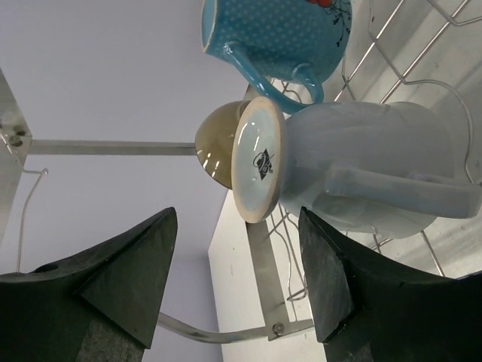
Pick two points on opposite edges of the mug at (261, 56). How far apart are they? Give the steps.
Real size ≈ 10.1 cm
Edges: (216, 56), (342, 56)
Size in the image = 342 - 216 = 126 px
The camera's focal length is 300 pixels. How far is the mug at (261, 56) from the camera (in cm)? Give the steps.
Depth = focal length * real size / size in the image = 300 * 10.1 / 126 = 24.0 cm
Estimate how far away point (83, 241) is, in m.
0.81
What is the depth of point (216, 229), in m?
0.90
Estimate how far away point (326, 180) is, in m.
0.13
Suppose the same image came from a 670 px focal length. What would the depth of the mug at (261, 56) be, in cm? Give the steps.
Depth = focal length * real size / size in the image = 670 * 10.1 / 126 = 53.7 cm
